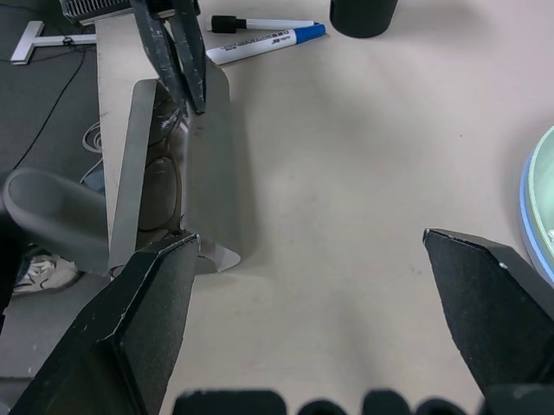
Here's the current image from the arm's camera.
Q1. Estimate how far from the lens the black cap @ (227, 24) is. [centimetres]
A1. 29.7 cm.

Q2. Tell me the distance between the camera and pixel (318, 265). [centimetres]
A2. 19.8 cm.

Q3. Out of pixel (448, 258) and pixel (384, 230), which is closer in?
A3. Pixel (448, 258).

Q4. Is pixel (486, 314) nearer to the point the photo was taken from than pixel (222, 176)? Yes or no?
A4. Yes.

Q5. If I'm looking through this camera, how far away is pixel (168, 136) (centimetres)?
A5. 20.3 cm.

Q6. depth from camera for pixel (338, 253)
[centimetres]
A6. 20.1 cm.

Q7. How far is pixel (486, 314) to the black cap @ (227, 24) (centimetres)?
A7. 30.2 cm.

